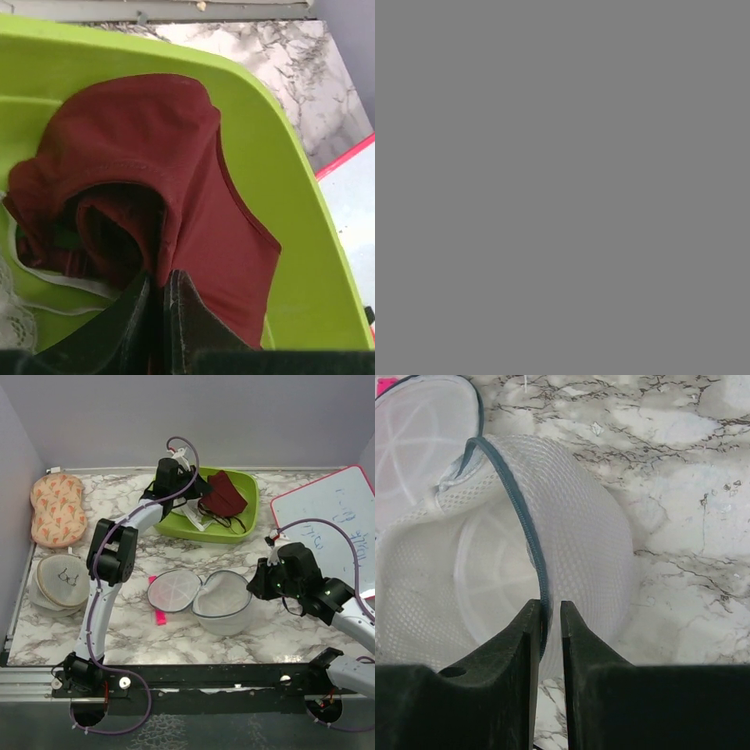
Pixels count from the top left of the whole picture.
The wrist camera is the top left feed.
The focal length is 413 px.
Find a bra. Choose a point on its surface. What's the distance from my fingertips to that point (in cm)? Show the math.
Where the fingertips would meet: at (160, 278), depth: about 14.9 cm
Bra: at (172, 156), depth: about 15.3 cm
Ahead = object depth - fingertip depth = 15.3 - 14.9 = 0.4 cm
Right of the fingertips: about 0.5 cm
Down from the fingertips: about -4.5 cm
Straight-line distance = sqrt(ahead^2 + right^2 + down^2) = sqrt(0.4^2 + 0.5^2 + (-4.5)^2) = 4.5 cm
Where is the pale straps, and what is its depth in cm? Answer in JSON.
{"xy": [49, 274], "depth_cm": 20.3}
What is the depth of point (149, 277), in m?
0.132
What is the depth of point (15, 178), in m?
0.180
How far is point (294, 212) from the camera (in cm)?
26.8
